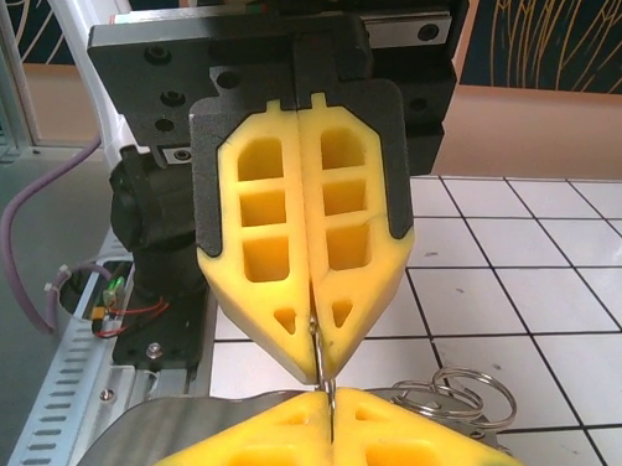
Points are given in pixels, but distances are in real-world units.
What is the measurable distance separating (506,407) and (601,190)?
18.16 inches

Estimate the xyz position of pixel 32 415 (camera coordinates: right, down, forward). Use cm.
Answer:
(-20.7, 13.6, 36.3)

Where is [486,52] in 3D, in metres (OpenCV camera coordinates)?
(0.248, -0.254, 0.686)

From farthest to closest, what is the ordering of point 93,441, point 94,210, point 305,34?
point 94,210 > point 93,441 > point 305,34

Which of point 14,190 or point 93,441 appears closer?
point 93,441

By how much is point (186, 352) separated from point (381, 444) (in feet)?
1.200

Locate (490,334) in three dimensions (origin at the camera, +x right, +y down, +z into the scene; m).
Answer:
(0.171, 0.096, 0.460)

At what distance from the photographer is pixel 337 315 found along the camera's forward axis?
115 millimetres

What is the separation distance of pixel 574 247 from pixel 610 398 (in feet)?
0.746

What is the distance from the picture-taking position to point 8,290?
0.469m

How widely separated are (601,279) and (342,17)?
0.528 meters

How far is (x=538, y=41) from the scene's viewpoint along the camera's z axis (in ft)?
2.239

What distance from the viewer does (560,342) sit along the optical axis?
457 mm

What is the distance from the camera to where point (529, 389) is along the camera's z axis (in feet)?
1.347

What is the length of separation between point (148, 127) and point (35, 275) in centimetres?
41.1

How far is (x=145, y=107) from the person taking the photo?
143 millimetres

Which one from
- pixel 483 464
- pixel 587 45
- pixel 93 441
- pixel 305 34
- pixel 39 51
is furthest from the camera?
pixel 587 45

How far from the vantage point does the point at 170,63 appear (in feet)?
0.428

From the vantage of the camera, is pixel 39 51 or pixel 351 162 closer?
pixel 351 162

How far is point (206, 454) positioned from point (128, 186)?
0.338 meters

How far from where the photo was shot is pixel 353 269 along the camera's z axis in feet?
0.377

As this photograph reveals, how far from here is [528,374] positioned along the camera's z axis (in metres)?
0.423

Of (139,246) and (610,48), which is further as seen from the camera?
(610,48)
